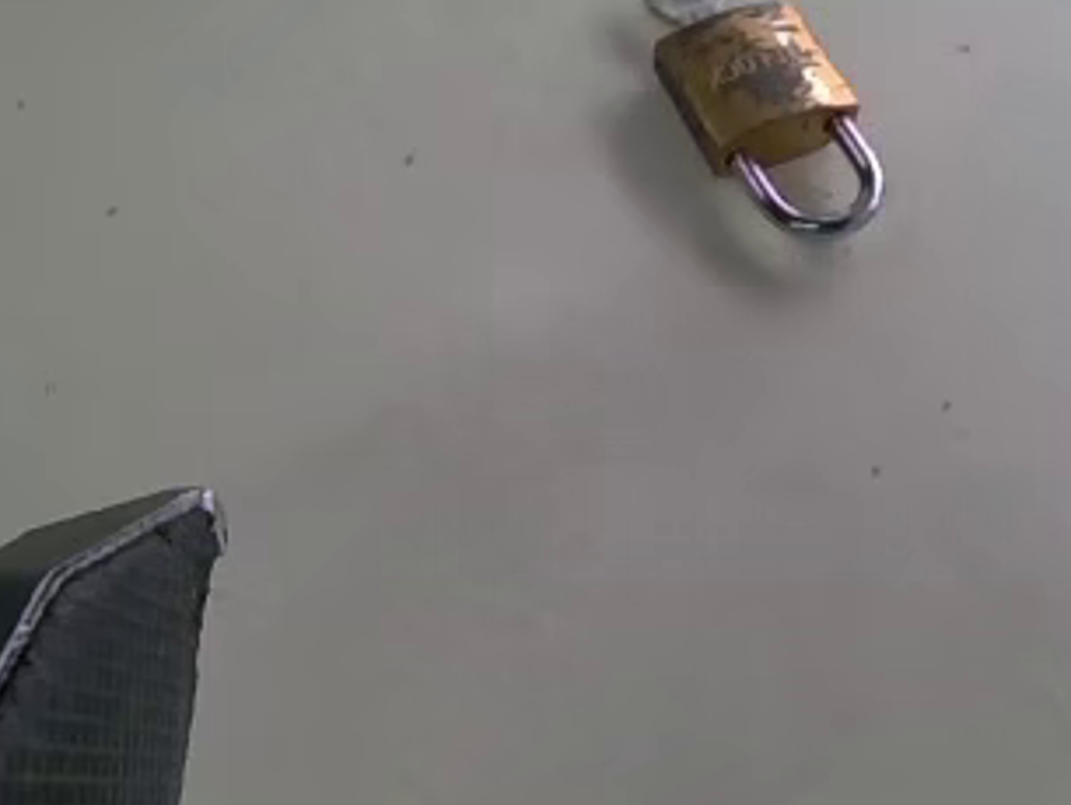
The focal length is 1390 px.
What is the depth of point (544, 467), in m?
0.17
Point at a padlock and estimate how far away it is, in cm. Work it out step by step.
Pixel: (757, 89)
Endpoints: (710, 164), (844, 80)
Apparent size = sqrt((844 - 710)**2 + (164 - 80)**2) = 158 px
Actual size ~ 2.4 cm
Distance from the camera = focal length * actual size / apparent size = 1390 * 2.4 / 158 = 21.1 cm
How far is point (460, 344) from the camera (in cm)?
18.0
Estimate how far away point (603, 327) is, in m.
0.18
